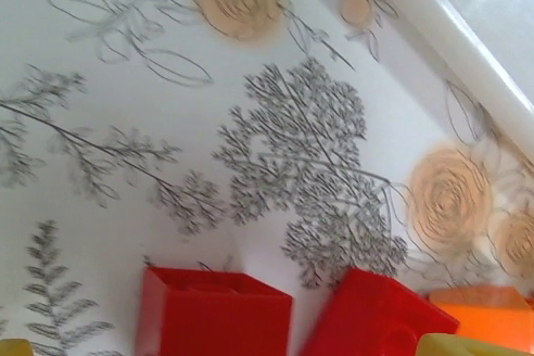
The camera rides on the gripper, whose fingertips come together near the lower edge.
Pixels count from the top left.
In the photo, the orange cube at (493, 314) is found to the right of the gripper.
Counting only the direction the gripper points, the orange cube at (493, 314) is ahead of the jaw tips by 4 cm.
